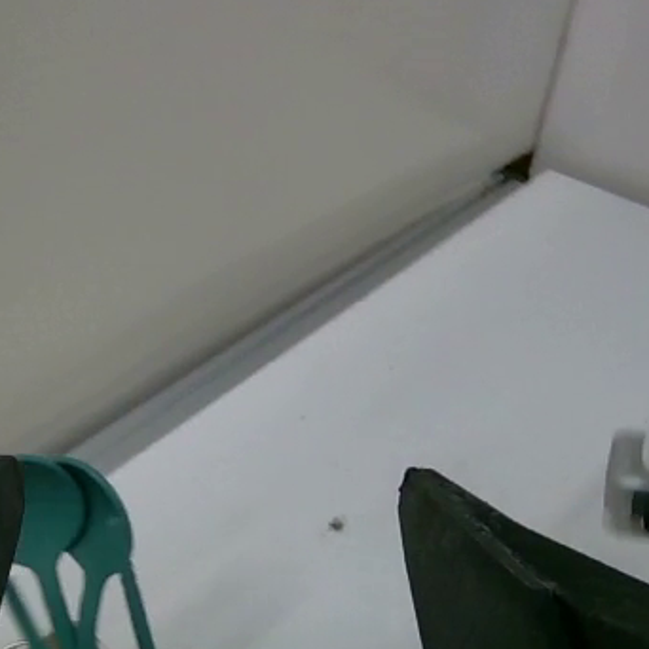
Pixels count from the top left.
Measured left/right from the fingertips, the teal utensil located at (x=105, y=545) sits 1.5in to the left.
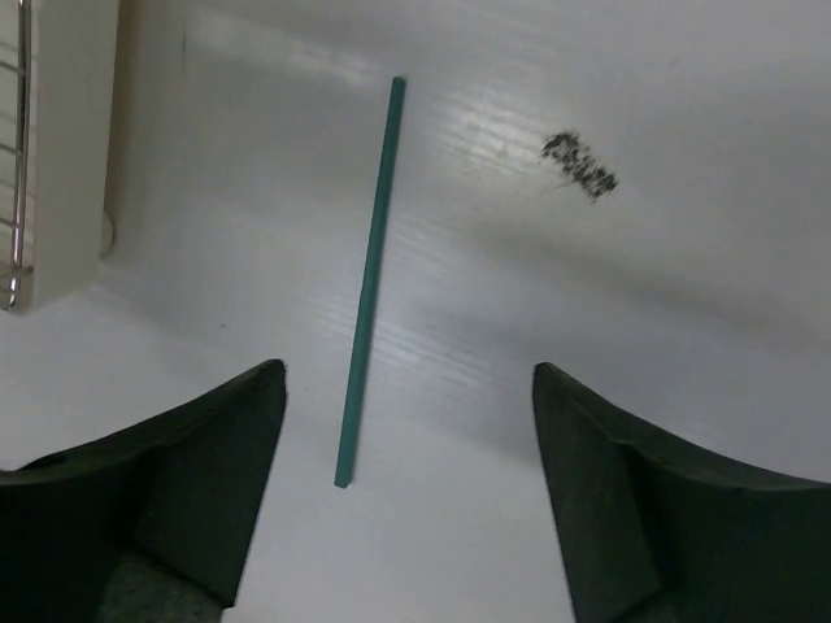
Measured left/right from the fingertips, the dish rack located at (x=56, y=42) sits 5.2in to the left.
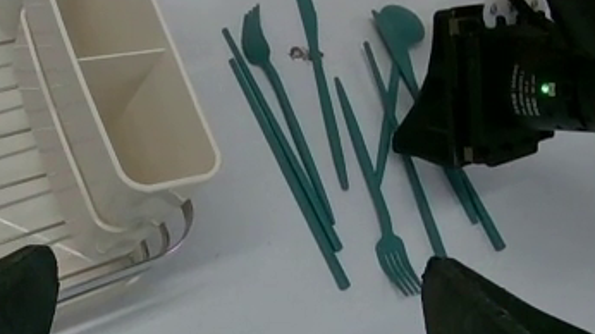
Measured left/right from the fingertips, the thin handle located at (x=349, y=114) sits 2.8in to the right.
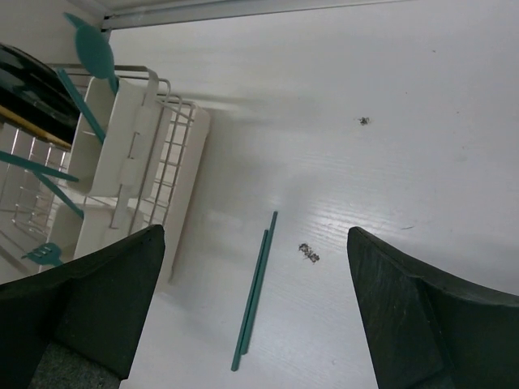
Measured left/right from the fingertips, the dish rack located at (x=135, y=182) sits 5.9in to the left.
